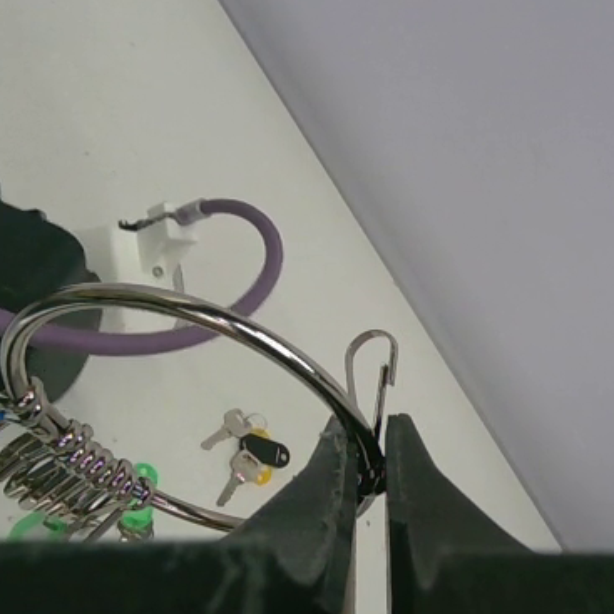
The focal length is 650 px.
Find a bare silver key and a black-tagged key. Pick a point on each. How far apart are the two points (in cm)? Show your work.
Bare silver key: at (235, 422), depth ≈ 55.5 cm
Black-tagged key: at (271, 452), depth ≈ 55.9 cm
Offset across the image ≈ 4.0 cm
Depth offset = 55.9 - 55.5 = 0.4 cm
Distance = sqrt(offset across the image^2 + depth offset^2) = sqrt(4.0^2 + 0.4^2) = 4.0 cm
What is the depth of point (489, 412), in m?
0.833
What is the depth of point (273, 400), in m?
0.596
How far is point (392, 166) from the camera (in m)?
0.787
